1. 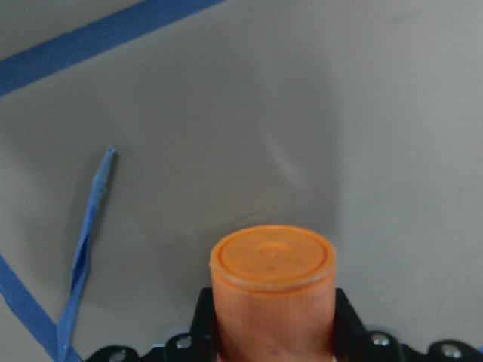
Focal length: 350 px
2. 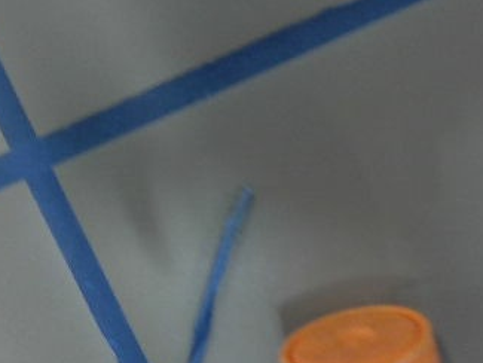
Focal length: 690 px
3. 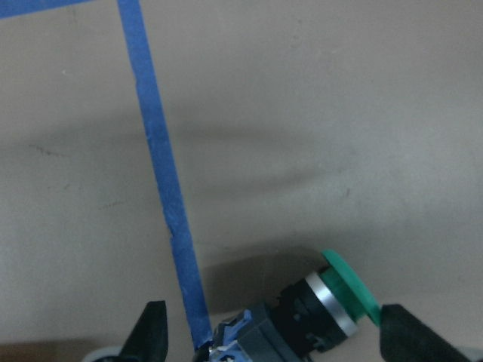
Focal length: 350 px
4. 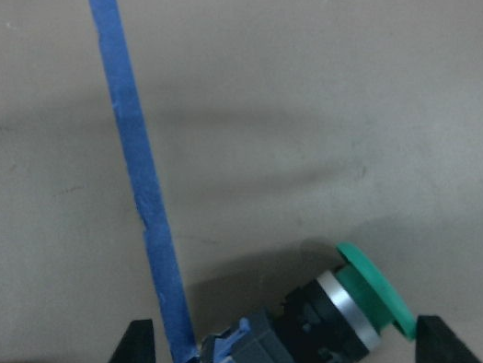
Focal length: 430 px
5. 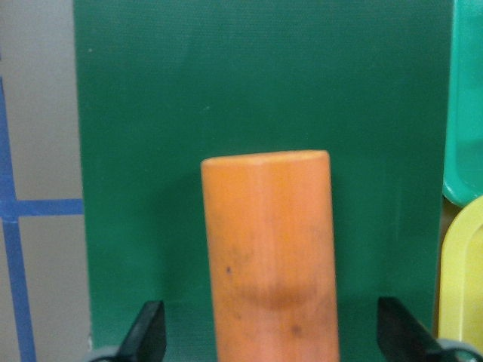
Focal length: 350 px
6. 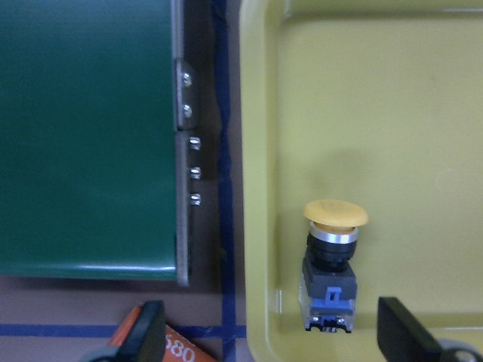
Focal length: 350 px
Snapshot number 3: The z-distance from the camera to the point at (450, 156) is 0.176 m.
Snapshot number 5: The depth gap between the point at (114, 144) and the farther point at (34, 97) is 0.068 m.
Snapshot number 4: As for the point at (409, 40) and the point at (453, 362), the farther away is the point at (409, 40).
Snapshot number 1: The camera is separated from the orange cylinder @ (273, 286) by 0.111 m.
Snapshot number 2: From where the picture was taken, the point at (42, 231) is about 0.224 m away.
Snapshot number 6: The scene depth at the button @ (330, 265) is 0.212 m.
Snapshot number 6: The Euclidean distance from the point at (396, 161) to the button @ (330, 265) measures 0.085 m.
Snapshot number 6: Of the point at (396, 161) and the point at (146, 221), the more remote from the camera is the point at (396, 161).
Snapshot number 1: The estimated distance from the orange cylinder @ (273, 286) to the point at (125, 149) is 0.074 m.
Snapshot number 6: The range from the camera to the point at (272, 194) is 0.229 m.
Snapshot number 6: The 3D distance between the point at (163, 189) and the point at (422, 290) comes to 0.198 m.
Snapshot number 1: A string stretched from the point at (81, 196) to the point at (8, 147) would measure 0.030 m.
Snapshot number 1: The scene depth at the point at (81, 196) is 0.134 m.
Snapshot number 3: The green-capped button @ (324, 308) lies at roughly 0.147 m from the camera.
